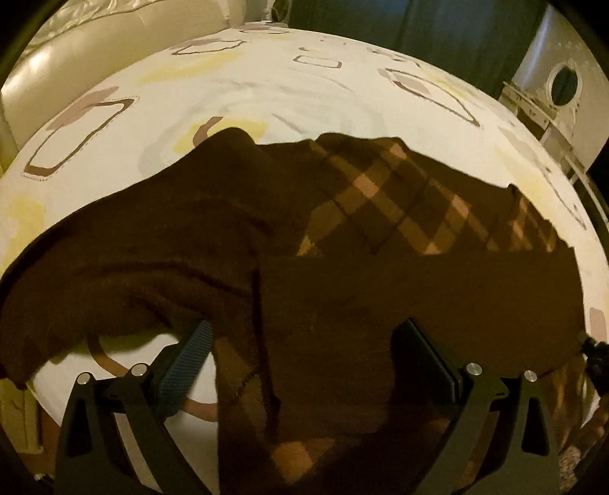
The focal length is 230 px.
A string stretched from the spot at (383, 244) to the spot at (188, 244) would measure 4.4 inches.
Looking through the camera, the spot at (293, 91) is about 10.4 inches away.
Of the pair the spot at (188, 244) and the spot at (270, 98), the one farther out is the spot at (270, 98).
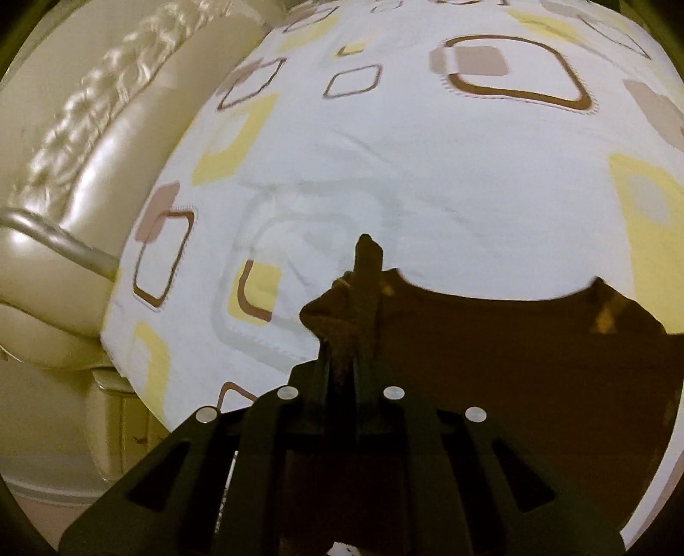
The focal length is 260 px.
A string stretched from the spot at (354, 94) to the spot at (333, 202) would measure 9.3 inches.
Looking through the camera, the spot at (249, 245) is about 14.3 inches away.
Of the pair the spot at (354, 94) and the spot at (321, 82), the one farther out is the spot at (321, 82).
